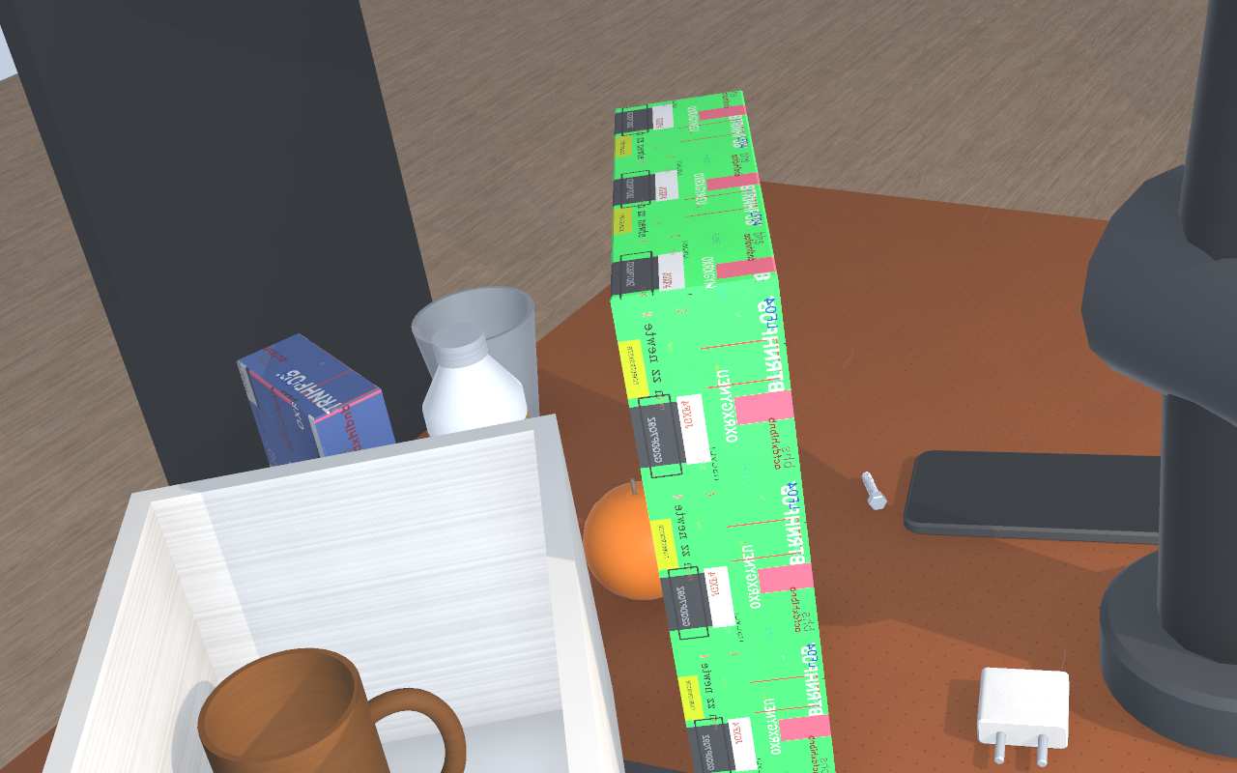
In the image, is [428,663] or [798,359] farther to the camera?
[798,359]

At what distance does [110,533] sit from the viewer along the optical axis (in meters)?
2.689

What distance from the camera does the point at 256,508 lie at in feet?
2.322

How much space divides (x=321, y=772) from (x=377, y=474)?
0.451ft

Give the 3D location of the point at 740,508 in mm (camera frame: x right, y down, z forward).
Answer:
(46, 46, 576)

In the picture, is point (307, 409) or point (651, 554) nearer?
point (307, 409)

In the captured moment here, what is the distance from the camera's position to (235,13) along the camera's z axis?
2.285 meters

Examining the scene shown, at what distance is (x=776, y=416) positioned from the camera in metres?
0.556

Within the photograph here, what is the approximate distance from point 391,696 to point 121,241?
1.668 metres

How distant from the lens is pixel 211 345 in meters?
2.357

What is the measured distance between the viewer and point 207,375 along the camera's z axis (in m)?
2.361

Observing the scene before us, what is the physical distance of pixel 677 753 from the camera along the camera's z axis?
751 mm

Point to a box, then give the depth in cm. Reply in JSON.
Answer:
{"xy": [717, 434], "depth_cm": 56.0}

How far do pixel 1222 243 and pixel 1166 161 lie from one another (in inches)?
114.67

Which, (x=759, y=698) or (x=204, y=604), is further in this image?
(x=204, y=604)

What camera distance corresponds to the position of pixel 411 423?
2772 mm

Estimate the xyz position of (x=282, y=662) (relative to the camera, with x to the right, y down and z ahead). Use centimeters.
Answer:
(-15.2, 12.5, 69.3)

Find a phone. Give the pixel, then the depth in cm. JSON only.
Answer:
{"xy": [1035, 496], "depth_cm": 87.2}

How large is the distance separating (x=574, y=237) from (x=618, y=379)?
2415mm
